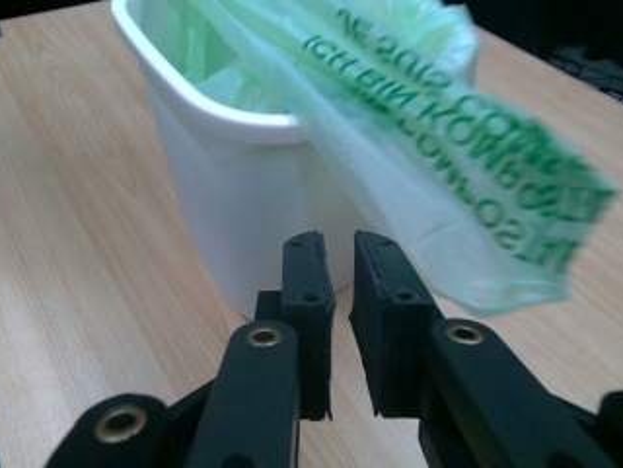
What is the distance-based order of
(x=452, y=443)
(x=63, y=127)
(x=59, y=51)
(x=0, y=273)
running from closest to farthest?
1. (x=452, y=443)
2. (x=0, y=273)
3. (x=63, y=127)
4. (x=59, y=51)

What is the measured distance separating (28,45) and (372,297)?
0.500m

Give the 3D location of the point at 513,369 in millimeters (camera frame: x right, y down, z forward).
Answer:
(29, 19, 61)

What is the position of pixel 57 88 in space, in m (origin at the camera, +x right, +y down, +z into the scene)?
(-0.235, -0.134, 0.383)

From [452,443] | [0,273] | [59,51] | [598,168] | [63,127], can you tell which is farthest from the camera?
[59,51]

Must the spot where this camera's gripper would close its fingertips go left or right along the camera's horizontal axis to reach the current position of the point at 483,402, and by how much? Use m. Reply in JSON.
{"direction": "right", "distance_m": 0.017}

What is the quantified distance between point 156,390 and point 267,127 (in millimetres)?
170

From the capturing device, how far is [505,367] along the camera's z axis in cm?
6.2

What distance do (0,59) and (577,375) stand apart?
55.1 centimetres

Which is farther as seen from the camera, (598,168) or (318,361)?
(598,168)

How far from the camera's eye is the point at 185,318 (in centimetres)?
25.2

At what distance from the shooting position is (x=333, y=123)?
0.388 ft

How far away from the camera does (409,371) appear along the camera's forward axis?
0.254 ft

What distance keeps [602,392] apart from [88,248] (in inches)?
12.96

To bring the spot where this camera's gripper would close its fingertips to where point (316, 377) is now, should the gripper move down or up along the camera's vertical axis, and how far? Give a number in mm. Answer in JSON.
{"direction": "down", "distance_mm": 19}

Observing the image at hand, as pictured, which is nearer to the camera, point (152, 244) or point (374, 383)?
point (374, 383)

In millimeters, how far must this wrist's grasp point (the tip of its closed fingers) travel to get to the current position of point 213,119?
55

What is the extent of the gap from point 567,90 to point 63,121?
505 mm

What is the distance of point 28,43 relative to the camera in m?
0.426

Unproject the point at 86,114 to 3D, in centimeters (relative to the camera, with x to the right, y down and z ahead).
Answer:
(-19.7, -10.5, 36.4)

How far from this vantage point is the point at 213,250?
22.9 centimetres

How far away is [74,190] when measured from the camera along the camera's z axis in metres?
0.308

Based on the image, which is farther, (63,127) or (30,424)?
(63,127)

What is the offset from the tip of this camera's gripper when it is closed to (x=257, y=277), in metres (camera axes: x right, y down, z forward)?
(-0.032, 0.016, 0.099)

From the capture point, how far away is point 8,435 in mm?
204

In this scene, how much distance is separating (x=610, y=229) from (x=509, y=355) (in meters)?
0.340

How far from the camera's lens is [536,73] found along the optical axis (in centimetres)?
48.1
